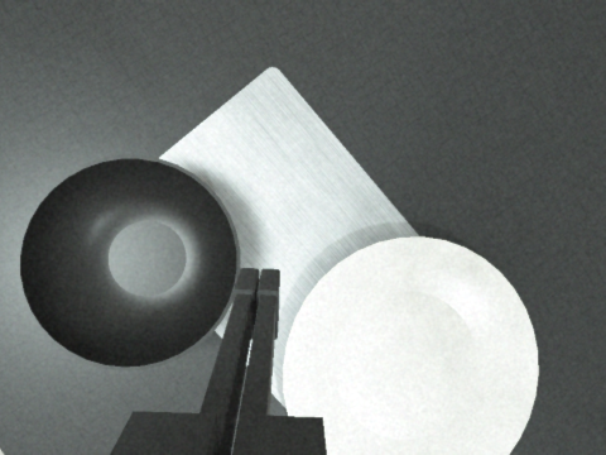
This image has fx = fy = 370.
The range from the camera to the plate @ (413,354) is 35.5 cm.
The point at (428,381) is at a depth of 35.7 cm.
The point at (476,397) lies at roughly 36.2 cm from the camera.
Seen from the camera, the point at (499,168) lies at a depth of 38.0 cm.
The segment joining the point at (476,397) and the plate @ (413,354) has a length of 7.6 cm.
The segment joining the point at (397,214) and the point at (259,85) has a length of 17.9 cm.
